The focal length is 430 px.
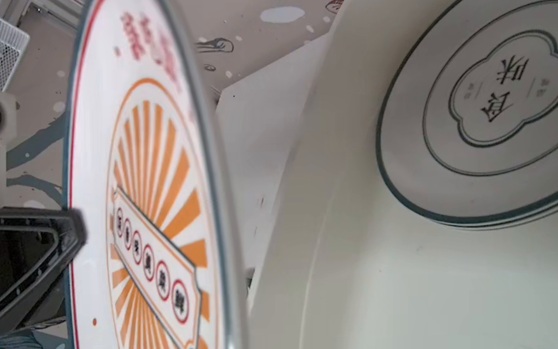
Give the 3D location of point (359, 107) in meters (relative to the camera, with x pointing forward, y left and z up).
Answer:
(0.376, -0.064, 0.051)

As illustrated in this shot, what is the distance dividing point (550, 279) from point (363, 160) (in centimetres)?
15.4

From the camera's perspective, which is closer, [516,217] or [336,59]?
[516,217]

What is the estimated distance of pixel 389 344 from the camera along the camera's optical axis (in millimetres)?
308

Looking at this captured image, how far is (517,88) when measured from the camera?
30.1cm

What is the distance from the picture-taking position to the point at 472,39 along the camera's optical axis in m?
0.346

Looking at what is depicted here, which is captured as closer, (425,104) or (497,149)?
(497,149)

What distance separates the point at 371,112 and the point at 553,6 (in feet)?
0.434

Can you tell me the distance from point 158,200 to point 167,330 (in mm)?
38

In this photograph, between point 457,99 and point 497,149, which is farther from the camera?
point 457,99

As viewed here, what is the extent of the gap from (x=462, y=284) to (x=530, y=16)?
0.565 feet

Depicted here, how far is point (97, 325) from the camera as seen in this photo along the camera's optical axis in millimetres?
179

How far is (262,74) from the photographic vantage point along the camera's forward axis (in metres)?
0.671

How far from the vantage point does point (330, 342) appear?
324mm

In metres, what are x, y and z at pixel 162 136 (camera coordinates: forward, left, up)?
(0.126, 0.035, 0.010)

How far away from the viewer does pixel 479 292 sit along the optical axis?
279 millimetres

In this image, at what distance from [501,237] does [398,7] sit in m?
0.195

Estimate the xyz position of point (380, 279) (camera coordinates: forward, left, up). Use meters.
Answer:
(0.340, -0.075, -0.076)

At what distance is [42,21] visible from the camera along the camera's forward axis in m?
0.665

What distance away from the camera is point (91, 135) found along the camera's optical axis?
0.181 meters

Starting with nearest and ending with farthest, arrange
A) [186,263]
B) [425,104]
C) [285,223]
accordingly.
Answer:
[186,263] < [285,223] < [425,104]

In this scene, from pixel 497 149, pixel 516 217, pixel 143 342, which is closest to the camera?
pixel 143 342

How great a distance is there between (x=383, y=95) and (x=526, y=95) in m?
0.115
